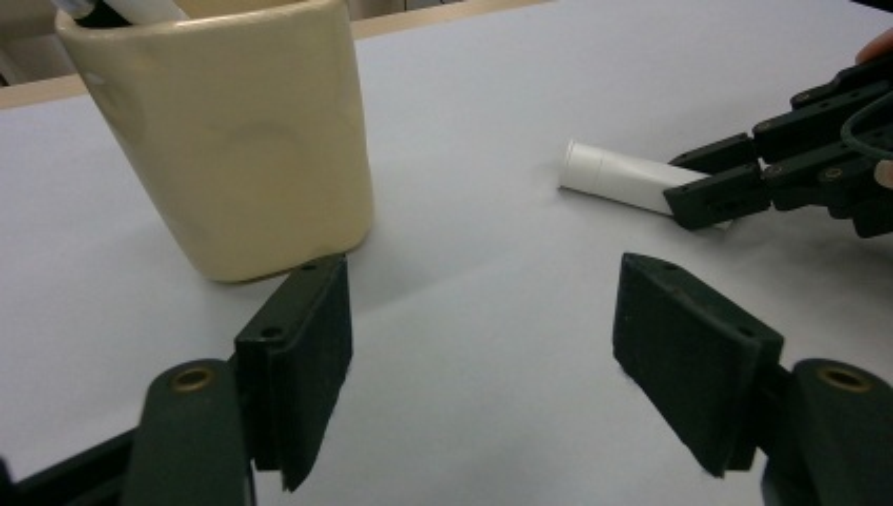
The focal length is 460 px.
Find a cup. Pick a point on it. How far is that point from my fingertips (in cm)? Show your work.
Where the fingertips would meet: pixel (484, 283), depth ≈ 11.4 cm
Cup: pixel (226, 135), depth ≈ 15.0 cm
Forward = object depth - fingertip depth = 15.0 - 11.4 = 3.6 cm
Right of the fingertips ≈ -8.2 cm
Down from the fingertips ≈ -4.6 cm
Total distance = √(forward² + right² + down²) = √(3.6² + (-8.2)² + (-4.6)²) = 10.1 cm
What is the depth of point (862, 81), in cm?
20.8
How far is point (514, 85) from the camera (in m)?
0.344
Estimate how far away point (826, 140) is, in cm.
21.2
